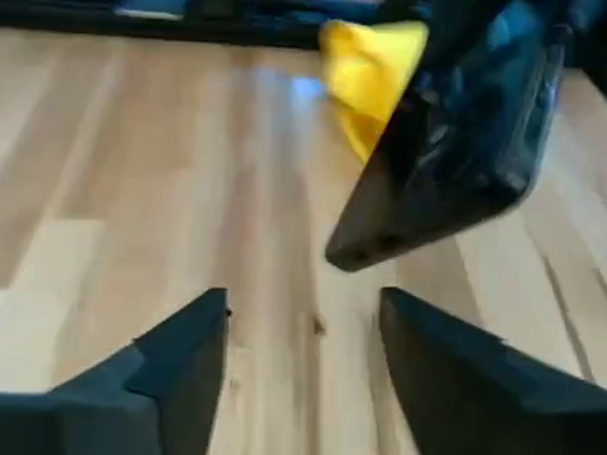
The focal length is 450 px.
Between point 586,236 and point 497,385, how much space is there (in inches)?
13.33

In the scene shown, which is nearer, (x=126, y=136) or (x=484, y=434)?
(x=484, y=434)

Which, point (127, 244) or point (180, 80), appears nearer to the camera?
point (127, 244)

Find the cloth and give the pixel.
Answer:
(370, 59)

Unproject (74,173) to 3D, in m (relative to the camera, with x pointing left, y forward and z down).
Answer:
(0.164, 0.308, -0.039)

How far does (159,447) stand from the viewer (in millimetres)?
55

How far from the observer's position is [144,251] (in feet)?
0.909

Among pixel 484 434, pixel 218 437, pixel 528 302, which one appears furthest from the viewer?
pixel 528 302

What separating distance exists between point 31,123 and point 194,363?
346 millimetres

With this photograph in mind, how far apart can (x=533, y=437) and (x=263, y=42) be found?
450 mm

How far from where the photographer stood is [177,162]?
33.2cm

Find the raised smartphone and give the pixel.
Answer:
(450, 136)

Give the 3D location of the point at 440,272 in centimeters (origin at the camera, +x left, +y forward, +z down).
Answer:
(-8.7, 30.1, 2.9)

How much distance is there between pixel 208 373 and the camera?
8.1 cm

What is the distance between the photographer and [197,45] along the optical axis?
445 mm

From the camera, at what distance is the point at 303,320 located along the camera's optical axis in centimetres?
26.3

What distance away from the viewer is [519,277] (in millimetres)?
311

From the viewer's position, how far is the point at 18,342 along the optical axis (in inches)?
8.82

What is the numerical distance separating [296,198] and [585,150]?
27.1 cm
